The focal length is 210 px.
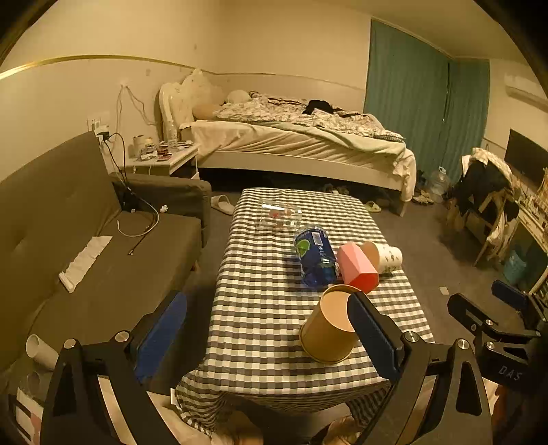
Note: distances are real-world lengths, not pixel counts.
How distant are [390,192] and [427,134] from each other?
1946 mm

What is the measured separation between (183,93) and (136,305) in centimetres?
171.0

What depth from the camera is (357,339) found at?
225 millimetres

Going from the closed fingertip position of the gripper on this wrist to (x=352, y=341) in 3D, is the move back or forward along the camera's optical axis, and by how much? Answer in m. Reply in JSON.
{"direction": "forward", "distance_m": 0.093}

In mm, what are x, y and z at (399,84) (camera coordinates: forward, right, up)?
(2063, 1985, 2232)

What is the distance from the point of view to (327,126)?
142.6 centimetres

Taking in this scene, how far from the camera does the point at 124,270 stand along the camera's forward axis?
60.8 centimetres

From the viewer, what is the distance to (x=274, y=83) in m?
2.330

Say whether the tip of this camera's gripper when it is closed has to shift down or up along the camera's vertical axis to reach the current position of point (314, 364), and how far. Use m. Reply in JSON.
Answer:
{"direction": "down", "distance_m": 0.147}

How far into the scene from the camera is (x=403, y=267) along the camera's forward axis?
1.137 meters

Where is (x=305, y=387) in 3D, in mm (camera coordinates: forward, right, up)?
(223, 52, -203)

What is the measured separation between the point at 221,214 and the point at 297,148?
73.4 centimetres

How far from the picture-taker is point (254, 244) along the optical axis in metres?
0.451

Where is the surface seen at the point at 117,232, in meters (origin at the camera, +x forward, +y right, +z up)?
(0.760, -0.650, 0.010)

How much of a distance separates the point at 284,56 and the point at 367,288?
304.1cm

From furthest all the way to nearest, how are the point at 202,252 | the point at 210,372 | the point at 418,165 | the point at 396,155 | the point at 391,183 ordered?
1. the point at 418,165
2. the point at 391,183
3. the point at 396,155
4. the point at 202,252
5. the point at 210,372

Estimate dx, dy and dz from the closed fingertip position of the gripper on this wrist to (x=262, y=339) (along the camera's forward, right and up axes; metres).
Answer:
(0.152, -0.005, -0.118)

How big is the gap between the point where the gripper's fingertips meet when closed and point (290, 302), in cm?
22.8

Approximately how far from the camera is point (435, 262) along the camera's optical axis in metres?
1.183

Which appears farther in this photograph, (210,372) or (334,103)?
(334,103)

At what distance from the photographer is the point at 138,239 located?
739 mm

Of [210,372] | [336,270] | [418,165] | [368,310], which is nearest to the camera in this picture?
[368,310]

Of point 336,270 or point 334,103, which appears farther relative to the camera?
point 334,103

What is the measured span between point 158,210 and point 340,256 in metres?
0.848

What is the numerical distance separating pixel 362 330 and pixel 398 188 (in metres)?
1.829

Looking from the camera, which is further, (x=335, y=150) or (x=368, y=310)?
(x=335, y=150)

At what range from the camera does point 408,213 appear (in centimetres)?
173.9
